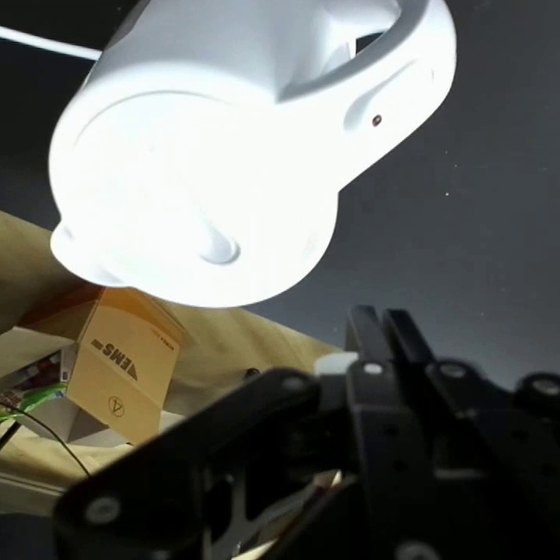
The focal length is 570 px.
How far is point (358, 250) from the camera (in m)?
0.474
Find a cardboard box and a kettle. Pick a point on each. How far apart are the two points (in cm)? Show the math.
Cardboard box: at (127, 358), depth ~ 152.1 cm
Kettle: at (189, 194), depth ~ 23.2 cm
Offset in the image plane ~ 43.3 cm
Depth offset = 152.1 - 23.2 = 128.9 cm
Total distance = sqrt(offset in the image plane**2 + depth offset**2) = sqrt(43.3**2 + 128.9**2) = 136.0 cm
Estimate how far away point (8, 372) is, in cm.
151.4
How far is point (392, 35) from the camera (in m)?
0.209
